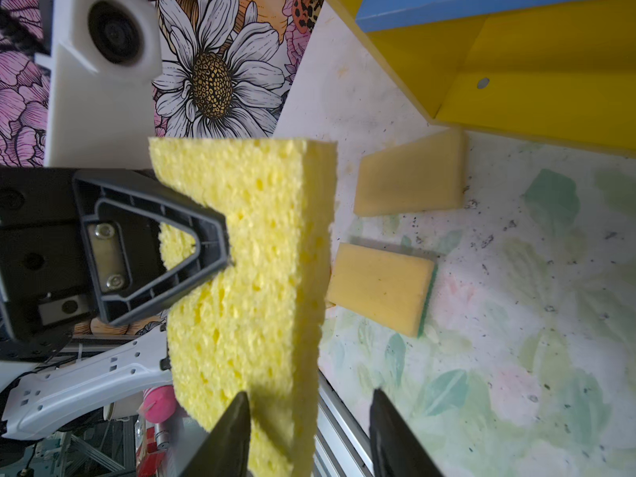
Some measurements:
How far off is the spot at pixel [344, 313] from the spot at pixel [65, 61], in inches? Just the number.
11.9
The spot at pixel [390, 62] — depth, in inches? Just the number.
9.2
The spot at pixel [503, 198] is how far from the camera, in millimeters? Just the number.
237
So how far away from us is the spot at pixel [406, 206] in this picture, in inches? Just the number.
11.1
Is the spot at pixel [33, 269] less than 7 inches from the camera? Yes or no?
yes
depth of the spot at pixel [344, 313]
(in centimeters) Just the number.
33.1
